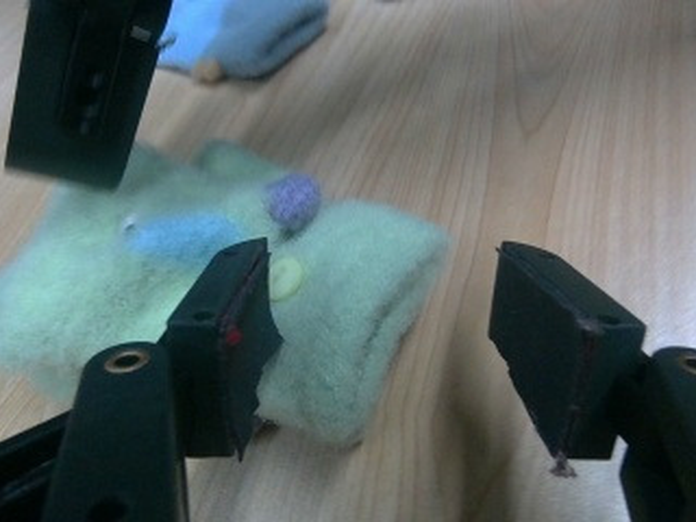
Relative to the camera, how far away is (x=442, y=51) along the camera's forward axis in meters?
0.21

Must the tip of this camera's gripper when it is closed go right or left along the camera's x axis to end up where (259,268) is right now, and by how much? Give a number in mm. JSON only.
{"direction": "left", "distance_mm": 25}

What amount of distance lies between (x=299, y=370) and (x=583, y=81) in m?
0.15

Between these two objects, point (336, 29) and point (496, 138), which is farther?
point (336, 29)

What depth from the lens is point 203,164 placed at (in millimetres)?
193

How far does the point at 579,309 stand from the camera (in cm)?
7.3

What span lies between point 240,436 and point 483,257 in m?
0.09

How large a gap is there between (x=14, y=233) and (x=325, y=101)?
0.499ft

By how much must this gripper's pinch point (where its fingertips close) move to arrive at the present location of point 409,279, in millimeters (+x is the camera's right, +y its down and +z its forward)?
(10, -2, 20)

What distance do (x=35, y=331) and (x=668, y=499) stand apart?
13.3cm

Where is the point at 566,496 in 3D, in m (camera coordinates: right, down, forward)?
(0.048, 0.052, 0.105)

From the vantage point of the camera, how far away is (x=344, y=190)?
6.85 inches

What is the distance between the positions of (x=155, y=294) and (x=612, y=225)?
0.434ft

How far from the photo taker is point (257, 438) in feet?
0.42

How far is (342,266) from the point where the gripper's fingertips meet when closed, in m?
0.02

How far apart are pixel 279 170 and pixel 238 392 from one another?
12.3 centimetres

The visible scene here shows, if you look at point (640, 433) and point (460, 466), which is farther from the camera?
point (460, 466)

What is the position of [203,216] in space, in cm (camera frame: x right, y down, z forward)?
(-4.6, -1.4, 15.0)

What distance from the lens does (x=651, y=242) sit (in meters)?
0.13

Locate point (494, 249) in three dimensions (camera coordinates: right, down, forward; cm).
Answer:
(4.5, -0.4, 14.5)

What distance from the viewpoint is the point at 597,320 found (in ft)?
0.23

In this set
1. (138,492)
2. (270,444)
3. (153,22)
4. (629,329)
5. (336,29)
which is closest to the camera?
(138,492)

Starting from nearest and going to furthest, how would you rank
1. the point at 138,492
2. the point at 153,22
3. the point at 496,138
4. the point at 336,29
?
the point at 138,492
the point at 153,22
the point at 496,138
the point at 336,29

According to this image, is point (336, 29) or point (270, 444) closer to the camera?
point (270, 444)

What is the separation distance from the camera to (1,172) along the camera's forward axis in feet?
0.80

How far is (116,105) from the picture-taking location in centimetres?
10.8

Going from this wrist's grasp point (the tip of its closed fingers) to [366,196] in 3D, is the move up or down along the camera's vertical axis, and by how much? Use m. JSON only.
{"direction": "up", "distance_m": 0.031}
